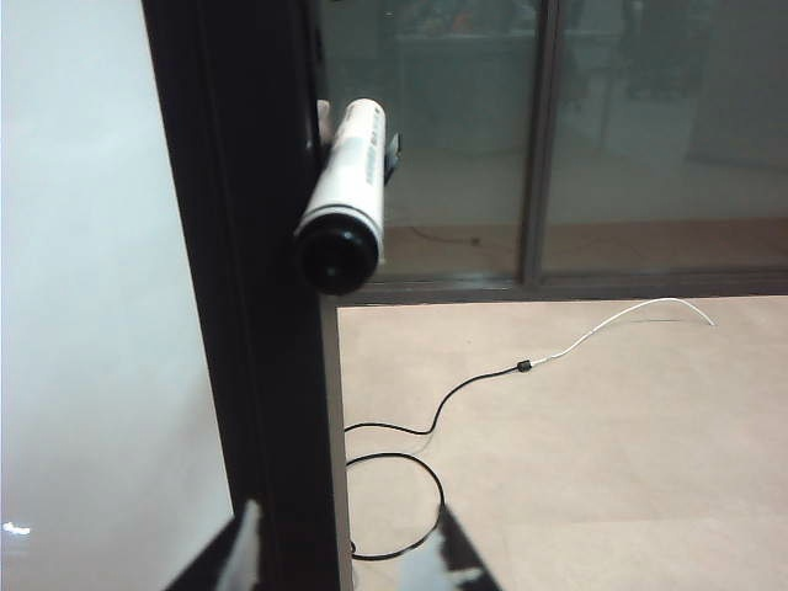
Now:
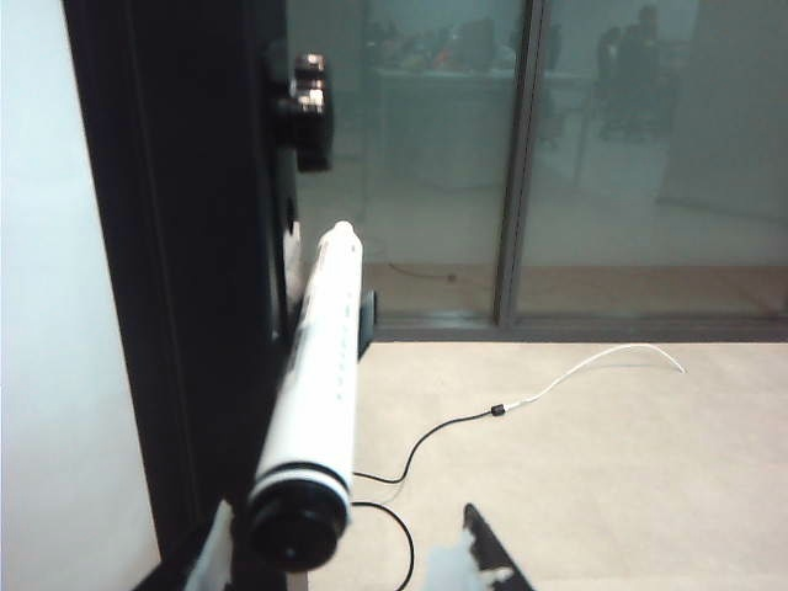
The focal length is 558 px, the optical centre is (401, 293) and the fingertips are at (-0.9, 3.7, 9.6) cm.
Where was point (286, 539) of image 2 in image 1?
[327, 262]
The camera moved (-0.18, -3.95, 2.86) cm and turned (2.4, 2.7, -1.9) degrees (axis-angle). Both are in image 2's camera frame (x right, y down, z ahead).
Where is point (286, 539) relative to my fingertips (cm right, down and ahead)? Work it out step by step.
Match in image 1: (327, 262)
Lens distortion: small
Without the rotation = (327, 262) rotated by (-2.4, -2.7, 1.9) degrees = (301, 282)
Parallax in y = 282 - 539 = -257 px
Pixels from centre = 282 - 293 = -11 px
Depth = (focal length × move down - pixels from centre × move ahead) / parallax = (558 × (-3.95) - (-11) × 2.86) / (-257) = (-2204.1 - (-31.46)) / (-257) = -2172.64 / (-257) = 8.5 cm
Right of the camera = (x - centre x) × depth / focal length = (286 - 401) × 8.5 / 558 = -1.8 cm
Down from the camera = (y - centre y) × depth / focal length = (539 - 293) × 8.5 / 558 = 3.7 cm
From the fingertips = (right, down, depth) - fingertips = (-1.8, 3.7, 8.5) - (-0.9, 3.7, 9.6) = (-0.9, 0.0, -1.1) cm
Between the fingers? yes
